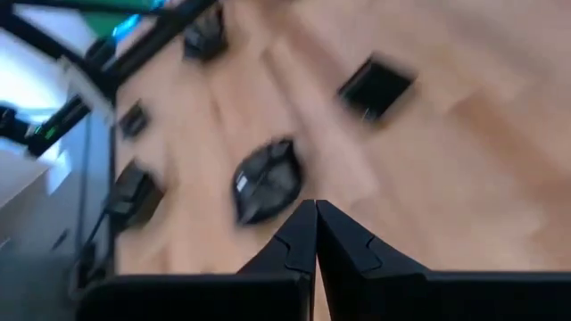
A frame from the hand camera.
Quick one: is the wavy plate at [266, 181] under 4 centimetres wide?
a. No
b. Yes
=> a.
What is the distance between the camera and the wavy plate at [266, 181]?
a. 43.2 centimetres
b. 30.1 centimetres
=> b.
